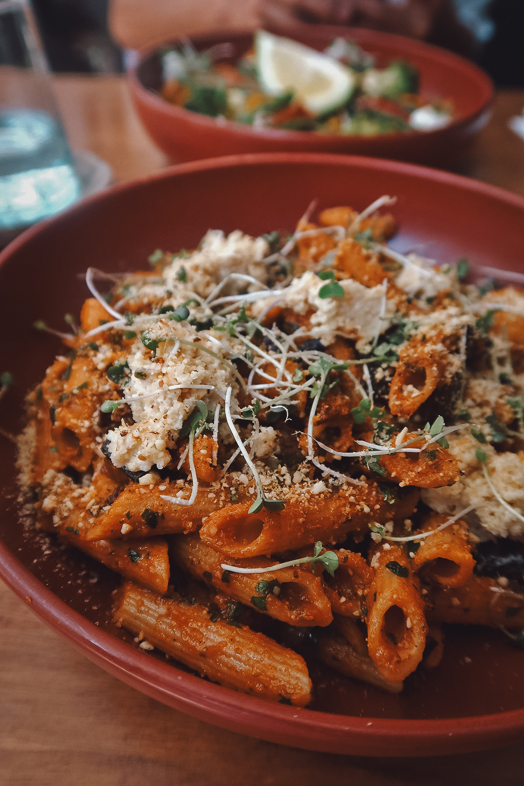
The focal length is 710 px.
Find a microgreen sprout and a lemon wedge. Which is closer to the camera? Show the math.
Microgreen sprout: at (249, 462), depth ≈ 19.0 cm
Lemon wedge: at (301, 73), depth ≈ 40.9 cm
Compare the depths: 19.0 < 40.9
Closer: microgreen sprout
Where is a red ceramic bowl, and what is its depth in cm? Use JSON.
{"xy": [387, 145], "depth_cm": 30.8}
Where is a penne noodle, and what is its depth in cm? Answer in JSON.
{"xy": [301, 521], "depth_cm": 18.5}
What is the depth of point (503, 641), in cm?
19.4
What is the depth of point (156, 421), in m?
0.19
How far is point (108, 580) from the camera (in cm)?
19.7
